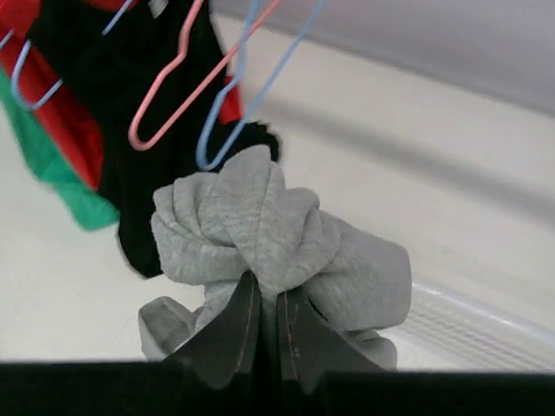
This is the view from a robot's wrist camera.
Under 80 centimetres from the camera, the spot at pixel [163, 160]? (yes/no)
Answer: yes
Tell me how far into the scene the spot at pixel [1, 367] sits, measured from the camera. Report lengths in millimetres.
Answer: 34 millimetres.
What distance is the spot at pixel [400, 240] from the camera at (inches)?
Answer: The camera is 23.9 inches from the spot at pixel [400, 240].
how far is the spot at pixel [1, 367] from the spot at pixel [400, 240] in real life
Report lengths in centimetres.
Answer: Roughly 60.5 centimetres.
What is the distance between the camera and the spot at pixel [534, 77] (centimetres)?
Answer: 70.6 centimetres or so.
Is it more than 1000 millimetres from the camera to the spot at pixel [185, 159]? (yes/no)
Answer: no
